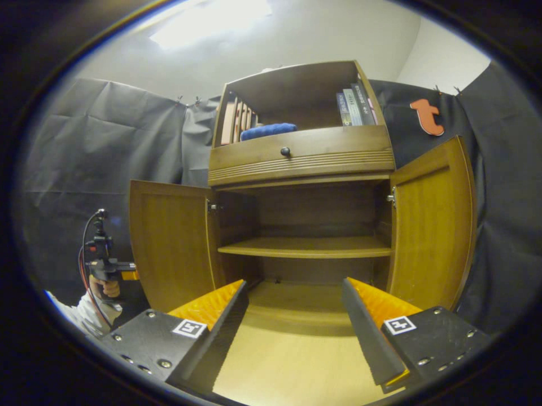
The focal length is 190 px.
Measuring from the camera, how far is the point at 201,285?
495mm

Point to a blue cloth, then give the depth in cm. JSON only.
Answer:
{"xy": [268, 130], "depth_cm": 53.0}

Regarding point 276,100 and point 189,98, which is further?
point 189,98

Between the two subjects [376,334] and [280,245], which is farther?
[280,245]

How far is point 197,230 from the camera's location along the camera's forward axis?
0.53 meters

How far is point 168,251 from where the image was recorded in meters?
0.42

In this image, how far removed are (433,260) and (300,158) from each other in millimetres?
404

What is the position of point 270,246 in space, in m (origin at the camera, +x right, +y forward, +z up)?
(-0.003, 0.623, -0.173)

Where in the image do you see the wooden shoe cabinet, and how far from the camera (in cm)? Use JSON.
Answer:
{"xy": [301, 160], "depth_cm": 46.0}

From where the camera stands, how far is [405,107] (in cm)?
66.7

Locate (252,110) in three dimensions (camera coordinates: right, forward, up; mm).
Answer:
(-124, 913, 602)

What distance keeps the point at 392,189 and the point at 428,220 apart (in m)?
0.18

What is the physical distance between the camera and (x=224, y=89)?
0.66 metres

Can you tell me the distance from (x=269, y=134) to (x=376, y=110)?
345 millimetres

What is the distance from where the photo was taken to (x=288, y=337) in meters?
0.45

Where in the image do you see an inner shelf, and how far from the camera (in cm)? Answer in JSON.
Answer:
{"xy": [304, 247], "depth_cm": 56.7}

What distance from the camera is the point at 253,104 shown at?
33.70 inches

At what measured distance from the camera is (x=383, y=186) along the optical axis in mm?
479

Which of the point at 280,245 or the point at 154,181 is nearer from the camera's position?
the point at 280,245

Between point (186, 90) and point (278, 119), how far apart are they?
0.80m
